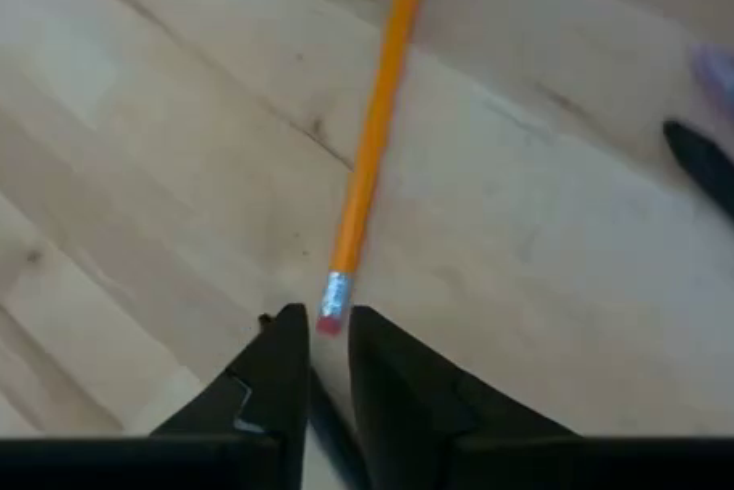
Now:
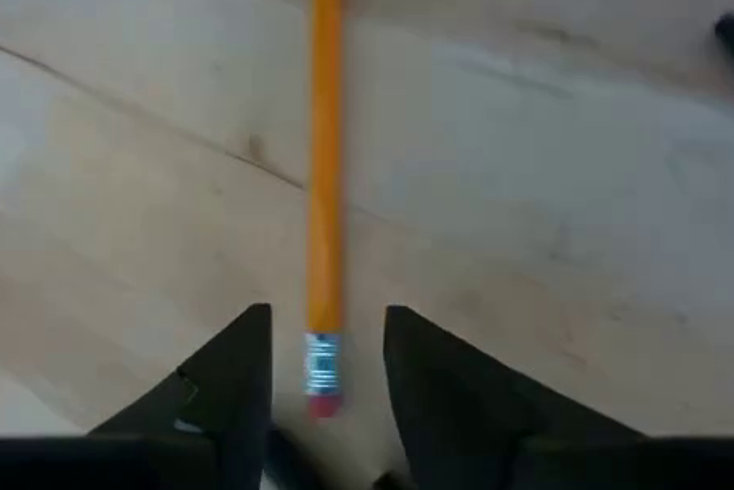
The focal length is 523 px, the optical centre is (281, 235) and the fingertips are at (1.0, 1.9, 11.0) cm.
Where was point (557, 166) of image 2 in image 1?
[537, 193]
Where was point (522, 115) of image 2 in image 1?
[521, 150]
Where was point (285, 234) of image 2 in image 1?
[327, 196]
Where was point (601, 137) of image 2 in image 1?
[571, 180]
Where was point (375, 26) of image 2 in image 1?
[429, 56]
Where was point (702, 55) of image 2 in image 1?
[650, 140]
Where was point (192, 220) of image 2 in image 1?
[254, 170]
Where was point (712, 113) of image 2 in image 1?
[647, 182]
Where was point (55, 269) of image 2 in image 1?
[132, 187]
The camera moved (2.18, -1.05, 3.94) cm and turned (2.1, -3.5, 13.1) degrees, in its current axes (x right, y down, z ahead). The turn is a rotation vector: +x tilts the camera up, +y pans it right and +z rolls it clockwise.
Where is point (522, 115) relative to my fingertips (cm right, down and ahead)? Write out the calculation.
Match in image 1: (521, 150)
Lens distortion: small
Corrected for the turn = (521, 150) rotated by (-2.1, 3.5, -13.1) degrees = (534, 110)
Shift in x = 534 - 522 = 12 px
Pixels from centre = 534 - 281 = 253 px
Depth = (focal length * move right - pixels from centre * move ahead) / shift = (523 * 2.18 - 253 * 3.94) / 12 = (1140.14 - 996.82) / 12 = 143.32 / 12 = 11.9 cm
Right of the camera = (x - centre x) * depth / focal length = (522 - 281) * 11.9 / 523 = 5.5 cm
Down from the camera = (y - centre y) * depth / focal length = (115 - 235) * 11.9 / 523 = -2.7 cm
From the fingertips = (right, down, depth) - fingertips = (5.5, -2.7, 11.9) - (1.0, 1.9, 11.0) = (4.5, -4.6, 0.9) cm
Between the fingers? no
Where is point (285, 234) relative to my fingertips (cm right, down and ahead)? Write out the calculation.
Match in image 1: (327, 196)
Lens distortion: small
Corrected for the turn = (327, 196) rotated by (-2.1, 3.5, -13.1) degrees = (351, 202)
Shift in x = 351 - 285 = 66 px
Pixels from centre = 351 - 281 = 70 px
Depth = (focal length * move right - pixels from centre * move ahead) / shift = (523 * 2.18 - 70 * 3.94) / 66 = (1140.14 - 275.8) / 66 = 864.34 / 66 = 13.1 cm
Right of the camera = (x - centre x) * depth / focal length = (285 - 281) * 13.1 / 523 = 0.1 cm
Down from the camera = (y - centre y) * depth / focal length = (234 - 235) * 13.1 / 523 = 0.0 cm
From the fingertips = (right, down, depth) - fingertips = (0.1, 0.0, 13.1) - (1.0, 1.9, 11.0) = (-0.9, -1.9, 2.1) cm
Between the fingers? no
